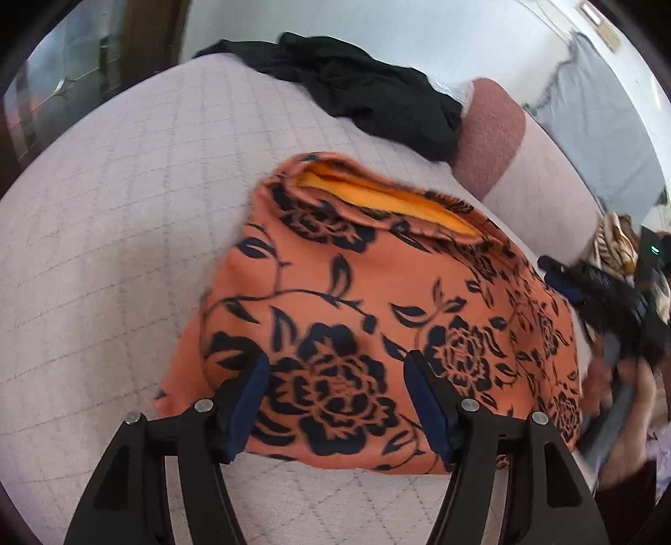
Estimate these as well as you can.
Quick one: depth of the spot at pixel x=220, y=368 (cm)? Approximately 12.0 cm.
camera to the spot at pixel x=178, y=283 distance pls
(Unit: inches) 5.9 in.
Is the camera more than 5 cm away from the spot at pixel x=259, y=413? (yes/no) yes
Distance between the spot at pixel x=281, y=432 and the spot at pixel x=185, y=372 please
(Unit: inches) Just about 2.3 in.
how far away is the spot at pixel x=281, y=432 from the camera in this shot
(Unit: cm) It's 11.9 cm away.
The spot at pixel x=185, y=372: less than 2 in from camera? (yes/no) no
